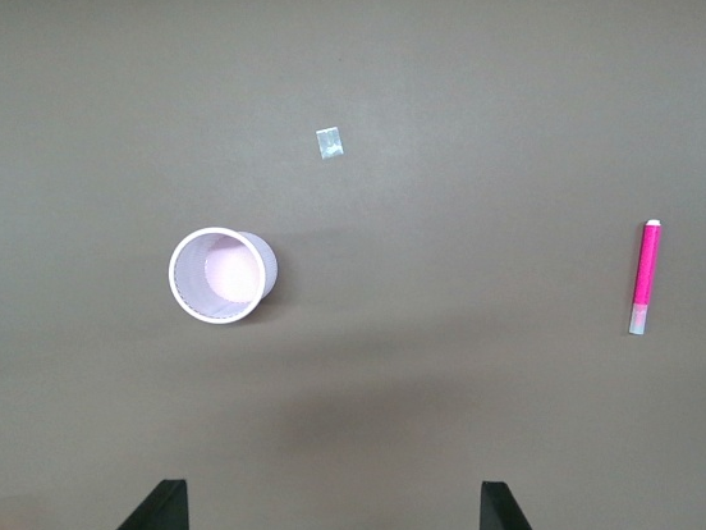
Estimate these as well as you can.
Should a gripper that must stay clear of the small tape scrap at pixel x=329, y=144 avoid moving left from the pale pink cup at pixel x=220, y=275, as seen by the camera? no
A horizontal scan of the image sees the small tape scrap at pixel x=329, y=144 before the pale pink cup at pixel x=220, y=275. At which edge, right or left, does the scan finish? left
